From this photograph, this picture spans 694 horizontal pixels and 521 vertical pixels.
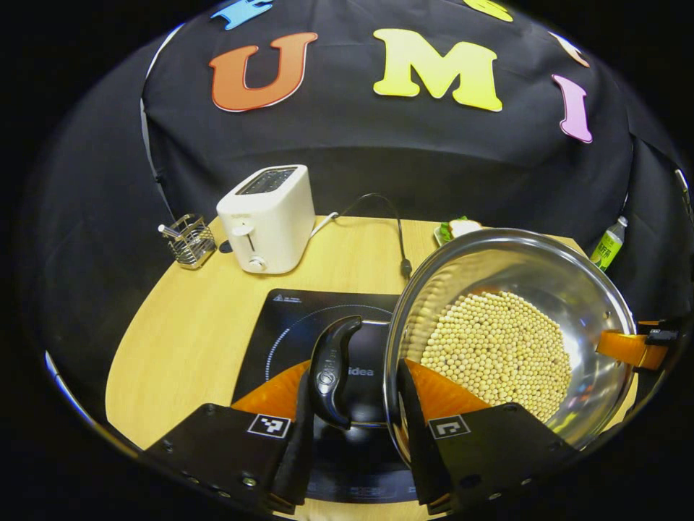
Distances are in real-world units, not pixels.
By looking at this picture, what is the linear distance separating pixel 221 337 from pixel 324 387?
0.26 m

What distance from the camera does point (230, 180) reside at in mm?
565

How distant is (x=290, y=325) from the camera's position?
0.874ft

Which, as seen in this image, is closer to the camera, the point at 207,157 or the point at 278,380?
the point at 278,380

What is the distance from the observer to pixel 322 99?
41.9cm

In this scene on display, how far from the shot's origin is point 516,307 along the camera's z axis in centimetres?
19.9

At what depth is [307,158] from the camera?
523 mm

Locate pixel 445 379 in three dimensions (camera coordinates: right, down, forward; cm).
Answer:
(5.3, 7.5, 10.4)

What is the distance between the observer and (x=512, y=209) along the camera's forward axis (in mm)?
558

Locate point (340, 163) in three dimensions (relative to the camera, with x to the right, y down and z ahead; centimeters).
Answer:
(-2.1, -27.3, 52.8)

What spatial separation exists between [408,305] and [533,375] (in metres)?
0.17

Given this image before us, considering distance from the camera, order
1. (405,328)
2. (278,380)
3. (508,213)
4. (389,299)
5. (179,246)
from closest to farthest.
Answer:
(278,380) < (405,328) < (389,299) < (179,246) < (508,213)

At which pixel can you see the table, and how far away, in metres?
(181, 340), 0.283 metres

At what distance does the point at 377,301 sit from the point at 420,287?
0.481 feet

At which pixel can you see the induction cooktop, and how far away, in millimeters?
[283, 325], 266 millimeters

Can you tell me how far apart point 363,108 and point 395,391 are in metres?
0.58

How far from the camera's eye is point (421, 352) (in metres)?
0.18

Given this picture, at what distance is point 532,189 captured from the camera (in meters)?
0.49

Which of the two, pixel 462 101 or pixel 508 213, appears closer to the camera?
pixel 462 101
